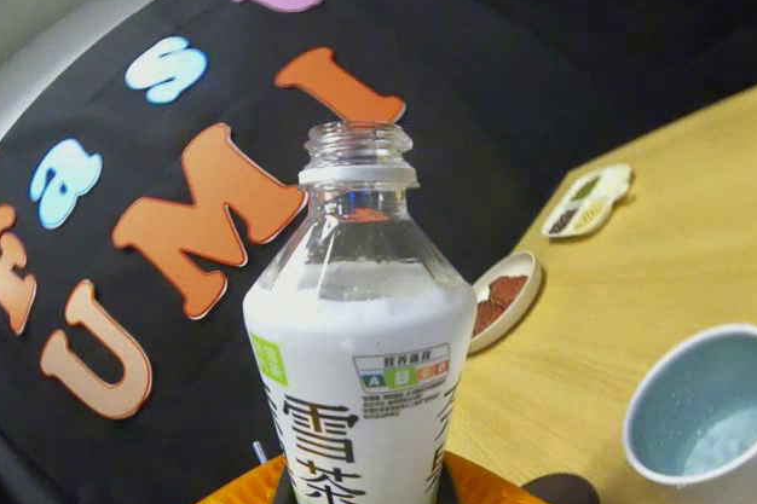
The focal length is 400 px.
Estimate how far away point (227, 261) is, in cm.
69.0
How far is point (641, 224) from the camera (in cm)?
37.5
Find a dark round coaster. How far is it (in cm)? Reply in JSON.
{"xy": [562, 490], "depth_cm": 19.8}
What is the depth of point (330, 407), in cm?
8.7
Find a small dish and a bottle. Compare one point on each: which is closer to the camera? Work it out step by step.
Small dish: pixel (519, 266), depth ≈ 54.6 cm
Bottle: pixel (358, 302), depth ≈ 8.2 cm
Depths: 8.2 < 54.6
Closer to the camera: bottle
